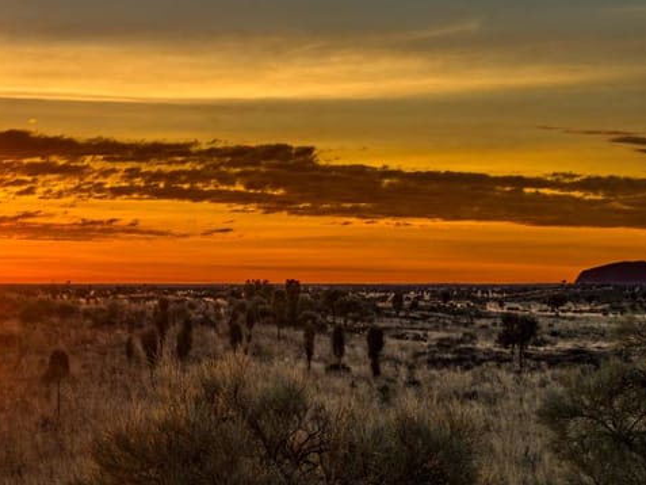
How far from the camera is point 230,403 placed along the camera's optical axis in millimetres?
10570

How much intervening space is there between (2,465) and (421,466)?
10.7 meters

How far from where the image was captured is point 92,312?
57.3m

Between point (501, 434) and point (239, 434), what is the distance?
14380mm

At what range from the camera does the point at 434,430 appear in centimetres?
1177

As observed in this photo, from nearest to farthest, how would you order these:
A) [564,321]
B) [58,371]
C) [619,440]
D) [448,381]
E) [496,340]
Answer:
[619,440]
[58,371]
[448,381]
[496,340]
[564,321]

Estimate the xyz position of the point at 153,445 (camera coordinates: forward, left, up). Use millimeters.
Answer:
(9598, 1448, -1737)

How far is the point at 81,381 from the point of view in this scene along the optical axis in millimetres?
31983

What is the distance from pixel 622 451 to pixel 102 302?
61.5 meters

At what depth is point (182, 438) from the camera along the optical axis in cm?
950

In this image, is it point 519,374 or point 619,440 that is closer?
point 619,440

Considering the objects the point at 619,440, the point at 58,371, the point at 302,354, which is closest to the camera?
the point at 619,440

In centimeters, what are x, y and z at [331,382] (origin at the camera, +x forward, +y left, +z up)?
(3291, -21, -404)

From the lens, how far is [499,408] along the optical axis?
28.0 metres

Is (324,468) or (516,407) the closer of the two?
(324,468)

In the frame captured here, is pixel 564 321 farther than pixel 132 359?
Yes

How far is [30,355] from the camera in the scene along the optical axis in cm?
3817

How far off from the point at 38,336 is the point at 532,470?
2847 centimetres

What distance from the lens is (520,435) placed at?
77.2 ft

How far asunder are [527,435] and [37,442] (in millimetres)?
9962

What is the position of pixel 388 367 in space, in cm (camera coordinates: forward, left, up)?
(3987, -221, -435)

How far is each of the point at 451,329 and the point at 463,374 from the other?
2613 cm

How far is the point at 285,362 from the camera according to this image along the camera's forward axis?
12.1 meters
